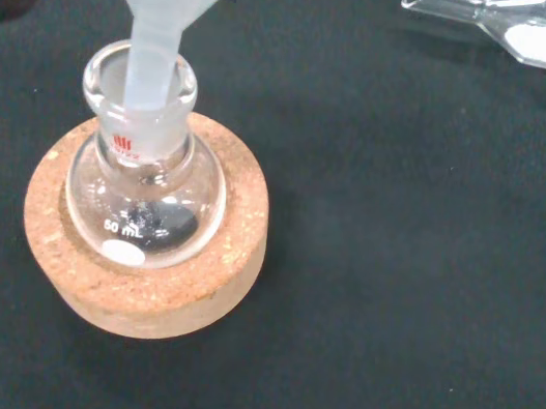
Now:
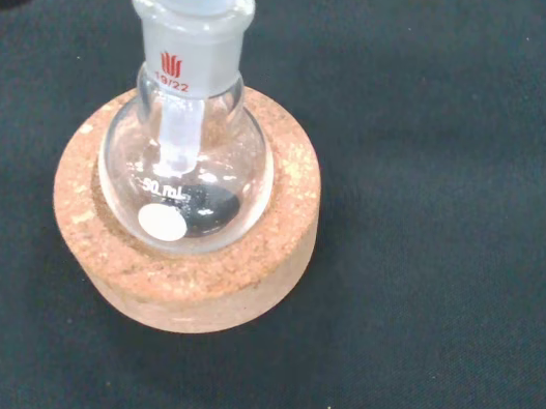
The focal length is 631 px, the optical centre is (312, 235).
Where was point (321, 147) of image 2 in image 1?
[278, 170]
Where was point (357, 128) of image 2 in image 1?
[316, 154]
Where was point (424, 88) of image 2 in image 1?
[386, 119]
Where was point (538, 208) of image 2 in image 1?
[481, 250]
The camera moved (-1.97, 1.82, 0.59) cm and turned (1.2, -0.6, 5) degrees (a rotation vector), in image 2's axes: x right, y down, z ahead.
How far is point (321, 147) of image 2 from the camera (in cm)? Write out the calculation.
In image 1: (278, 170)
Lens distortion: small
With the camera's turn undone = (278, 170) rotated by (-1.2, 0.6, -5) degrees = (280, 186)
Parallax in x = 280 − 321 = -41 px
Pixels from centre = 280 − 312 = -32 px
Depth = (focal length × move right − pixels from centre × move ahead) / parallax = (631 × (-1.97) − (-32) × 0.59) / (-41) = (-1243.07 − (-18.88)) / (-41) = -1224.19 / (-41) = 29.9 cm
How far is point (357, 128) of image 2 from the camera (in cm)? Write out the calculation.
In image 1: (316, 154)
Lens distortion: small
With the camera's turn undone = (316, 154) rotated by (-1.2, 0.6, -5) degrees = (316, 167)
Parallax in x = 316 − 357 = -41 px
Pixels from centre = 316 − 312 = 4 px
Depth = (focal length × move right − pixels from centre × move ahead) / parallax = (631 × (-1.97) − 4 × 0.59) / (-41) = (-1243.07 − 2.36) / (-41) = -1245.43 / (-41) = 30.4 cm
